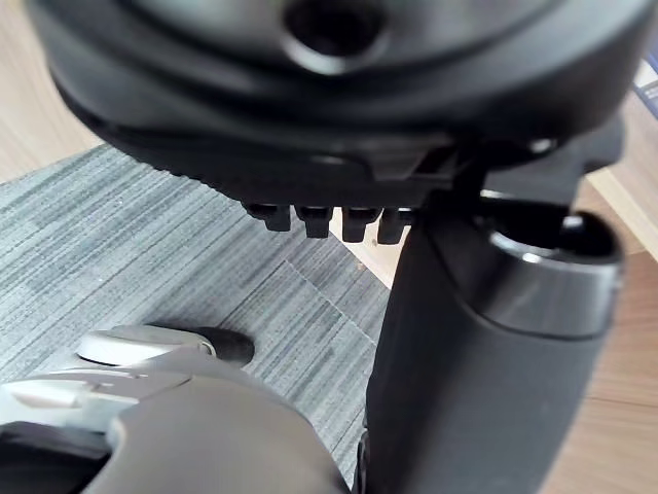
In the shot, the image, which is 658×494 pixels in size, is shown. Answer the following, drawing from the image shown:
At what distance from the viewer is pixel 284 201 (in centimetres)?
7.7

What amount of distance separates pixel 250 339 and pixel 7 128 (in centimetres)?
44.4

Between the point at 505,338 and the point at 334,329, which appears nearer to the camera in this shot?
the point at 505,338

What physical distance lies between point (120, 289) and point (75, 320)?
0.252ft

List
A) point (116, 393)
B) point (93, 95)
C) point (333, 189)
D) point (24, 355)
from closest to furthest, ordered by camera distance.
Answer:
1. point (93, 95)
2. point (333, 189)
3. point (116, 393)
4. point (24, 355)

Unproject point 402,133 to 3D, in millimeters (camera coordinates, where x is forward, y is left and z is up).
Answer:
(49, -10, 21)

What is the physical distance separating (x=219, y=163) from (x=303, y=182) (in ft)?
0.055

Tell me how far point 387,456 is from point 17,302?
0.648m

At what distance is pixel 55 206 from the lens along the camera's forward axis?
50.3 cm

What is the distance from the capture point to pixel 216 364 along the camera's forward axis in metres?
0.203

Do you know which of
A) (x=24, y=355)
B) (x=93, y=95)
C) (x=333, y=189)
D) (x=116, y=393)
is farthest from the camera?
(x=24, y=355)

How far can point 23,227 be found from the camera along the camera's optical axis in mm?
484

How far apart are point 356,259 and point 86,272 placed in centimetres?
47.8

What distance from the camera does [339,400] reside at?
60.3 cm

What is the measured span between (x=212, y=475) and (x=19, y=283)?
60.7 centimetres

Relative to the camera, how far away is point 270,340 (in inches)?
22.80

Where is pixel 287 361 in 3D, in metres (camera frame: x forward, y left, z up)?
(0.582, 0.103, -0.188)

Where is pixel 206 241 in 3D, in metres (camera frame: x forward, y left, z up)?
(0.570, 0.252, 0.040)

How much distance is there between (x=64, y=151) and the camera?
46.5cm

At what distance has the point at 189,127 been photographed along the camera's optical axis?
4.9 cm

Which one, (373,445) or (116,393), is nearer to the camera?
(373,445)

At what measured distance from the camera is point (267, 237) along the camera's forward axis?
1.994 feet

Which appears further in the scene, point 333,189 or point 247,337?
point 247,337
